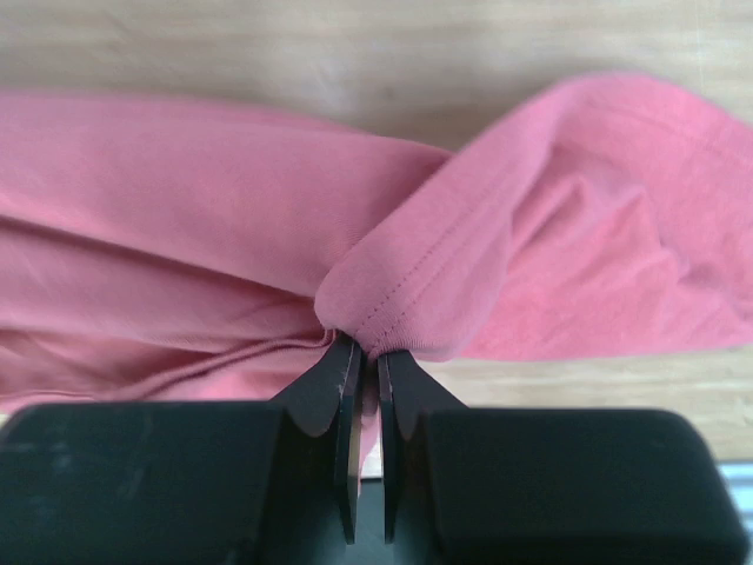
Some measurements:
1. Am I to the right of the pink cloth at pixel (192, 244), meaning I should slide left?
yes
2. Let me know the depth of the pink cloth.
7.6 inches
